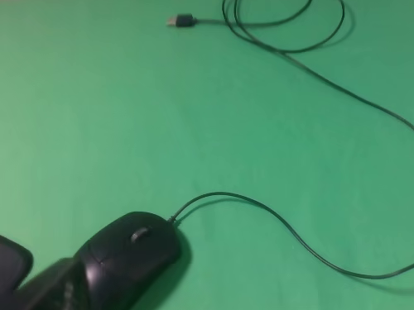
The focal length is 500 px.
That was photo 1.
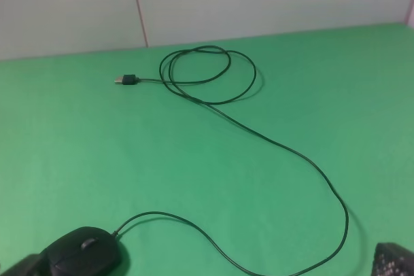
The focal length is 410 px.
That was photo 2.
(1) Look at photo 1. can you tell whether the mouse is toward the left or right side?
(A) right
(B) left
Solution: (B) left
